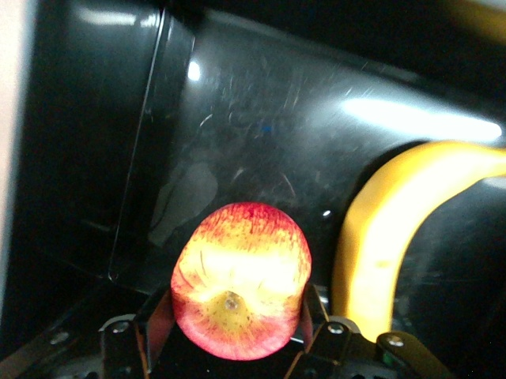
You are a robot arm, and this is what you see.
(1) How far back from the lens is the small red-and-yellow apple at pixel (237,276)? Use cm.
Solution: 13.1 centimeters
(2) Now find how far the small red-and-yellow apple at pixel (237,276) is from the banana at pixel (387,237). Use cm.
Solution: 10.6 centimeters
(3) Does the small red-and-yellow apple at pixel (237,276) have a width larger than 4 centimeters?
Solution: yes
